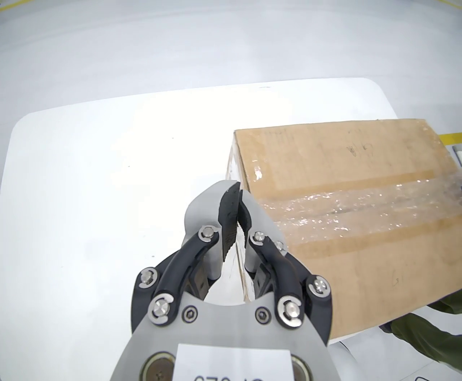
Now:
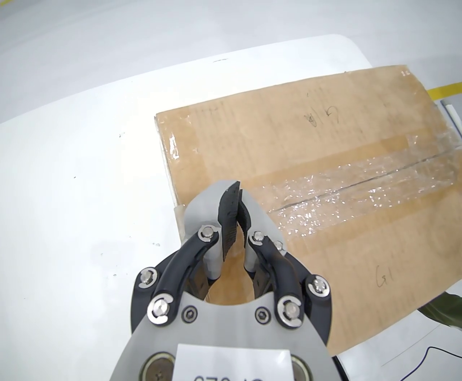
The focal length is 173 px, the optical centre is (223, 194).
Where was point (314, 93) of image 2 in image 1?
[354, 131]
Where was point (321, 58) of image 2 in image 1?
[351, 100]
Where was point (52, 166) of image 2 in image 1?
[112, 156]
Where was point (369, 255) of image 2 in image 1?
[390, 260]
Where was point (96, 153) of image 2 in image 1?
[153, 151]
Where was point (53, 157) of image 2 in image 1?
[114, 148]
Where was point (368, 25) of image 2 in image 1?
[391, 70]
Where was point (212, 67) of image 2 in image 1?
[258, 95]
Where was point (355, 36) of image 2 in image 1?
[378, 80]
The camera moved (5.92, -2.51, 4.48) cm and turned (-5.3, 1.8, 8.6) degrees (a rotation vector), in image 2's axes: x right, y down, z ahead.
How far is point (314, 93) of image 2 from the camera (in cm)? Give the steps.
Same point in image 1: (354, 131)
Lens distortion: too large to triangulate
Depth: about 17.4 cm
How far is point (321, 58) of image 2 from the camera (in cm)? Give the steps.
Same point in image 1: (351, 100)
Lens distortion: too large to triangulate
Depth: about 38.9 cm
